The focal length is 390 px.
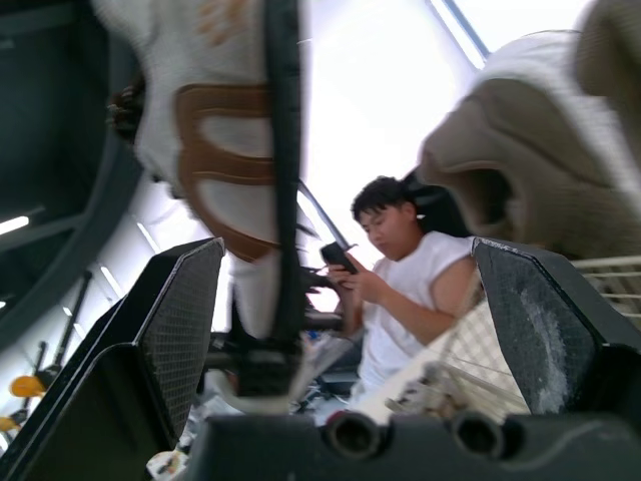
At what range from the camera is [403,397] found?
18.57 inches

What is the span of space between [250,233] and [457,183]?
156 millimetres

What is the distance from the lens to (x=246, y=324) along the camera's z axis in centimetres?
21.6

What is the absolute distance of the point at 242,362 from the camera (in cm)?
23.0

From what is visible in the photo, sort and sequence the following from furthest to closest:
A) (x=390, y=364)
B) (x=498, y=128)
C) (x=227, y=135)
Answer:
(x=390, y=364), (x=498, y=128), (x=227, y=135)

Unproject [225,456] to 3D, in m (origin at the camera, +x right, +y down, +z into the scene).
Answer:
(-0.011, 0.026, 0.046)

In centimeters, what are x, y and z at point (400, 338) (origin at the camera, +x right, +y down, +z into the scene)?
(22.0, 27.9, 108.9)

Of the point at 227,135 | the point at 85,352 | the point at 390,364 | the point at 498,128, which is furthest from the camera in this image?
the point at 390,364

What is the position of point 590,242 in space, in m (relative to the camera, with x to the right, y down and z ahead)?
(0.154, 0.002, 0.220)

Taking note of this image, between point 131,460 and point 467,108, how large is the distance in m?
0.251

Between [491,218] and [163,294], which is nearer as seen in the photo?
[163,294]

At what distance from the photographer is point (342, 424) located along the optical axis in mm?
53

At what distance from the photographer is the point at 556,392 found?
0.067m

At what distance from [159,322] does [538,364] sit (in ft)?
0.230

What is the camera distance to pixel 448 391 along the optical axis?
0.399 metres

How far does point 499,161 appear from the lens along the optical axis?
0.228 meters

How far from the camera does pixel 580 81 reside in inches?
5.52

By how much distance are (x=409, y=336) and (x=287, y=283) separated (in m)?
0.954

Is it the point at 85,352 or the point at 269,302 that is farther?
the point at 269,302

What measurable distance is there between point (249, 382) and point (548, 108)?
0.238m

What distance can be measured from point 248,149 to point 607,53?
132 millimetres

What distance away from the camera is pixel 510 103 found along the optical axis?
9.02 inches
